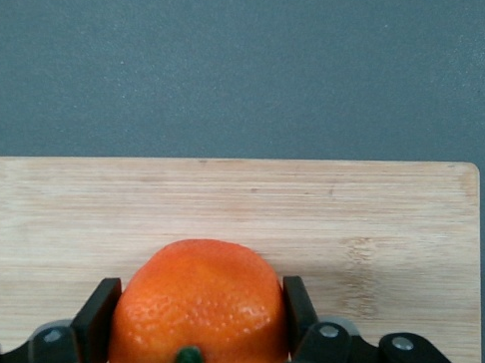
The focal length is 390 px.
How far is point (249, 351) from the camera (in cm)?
12.0
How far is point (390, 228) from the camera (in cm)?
17.6
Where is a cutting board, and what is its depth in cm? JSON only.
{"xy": [12, 237], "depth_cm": 18.0}
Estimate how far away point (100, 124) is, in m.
0.195
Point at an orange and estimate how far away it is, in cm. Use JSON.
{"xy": [199, 327], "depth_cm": 11.8}
